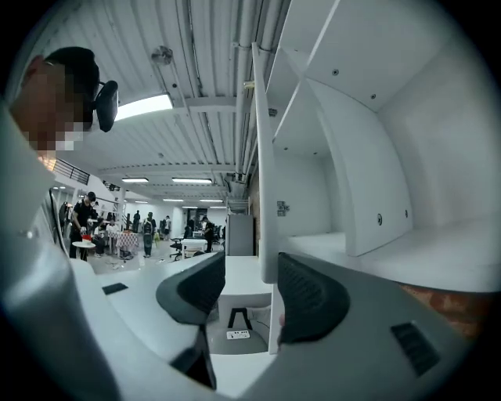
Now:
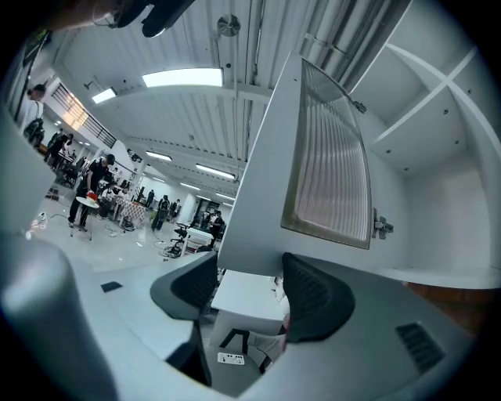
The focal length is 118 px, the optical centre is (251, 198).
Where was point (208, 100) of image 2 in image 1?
[166, 120]
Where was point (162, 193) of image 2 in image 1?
[148, 214]
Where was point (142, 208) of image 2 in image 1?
[134, 234]
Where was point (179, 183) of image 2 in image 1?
[162, 200]
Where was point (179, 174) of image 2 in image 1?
[159, 191]
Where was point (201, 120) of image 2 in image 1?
[165, 137]
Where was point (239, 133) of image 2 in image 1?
[203, 141]
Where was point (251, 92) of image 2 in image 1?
[202, 105]
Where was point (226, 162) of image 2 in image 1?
[199, 169]
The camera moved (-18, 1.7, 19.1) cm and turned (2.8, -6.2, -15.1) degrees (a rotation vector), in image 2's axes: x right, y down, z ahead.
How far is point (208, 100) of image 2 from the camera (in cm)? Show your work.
Match in image 1: (166, 120)
Lens distortion: too large to triangulate
Estimated depth: about 149.7 cm
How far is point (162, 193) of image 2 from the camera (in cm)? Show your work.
Match in image 1: (148, 214)
Lens distortion: too large to triangulate
Estimated depth: about 410.9 cm
